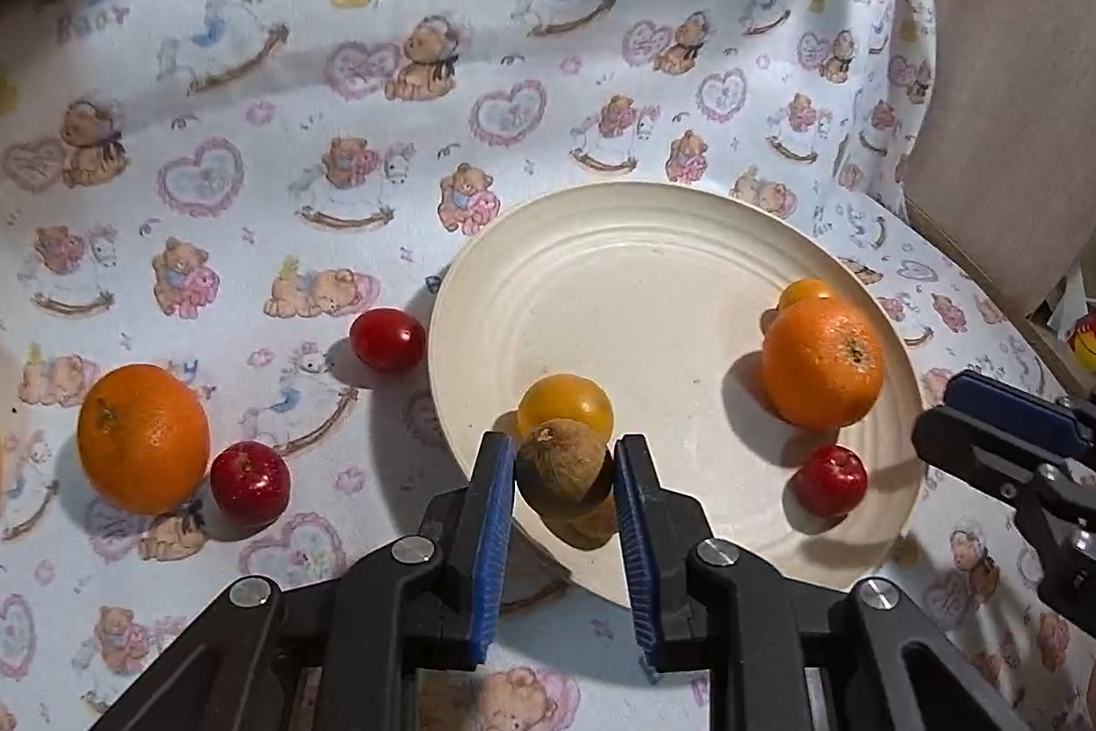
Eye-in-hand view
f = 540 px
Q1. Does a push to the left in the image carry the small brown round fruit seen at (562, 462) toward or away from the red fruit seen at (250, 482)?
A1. toward

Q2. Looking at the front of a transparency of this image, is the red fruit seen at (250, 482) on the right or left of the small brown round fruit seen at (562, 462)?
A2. left

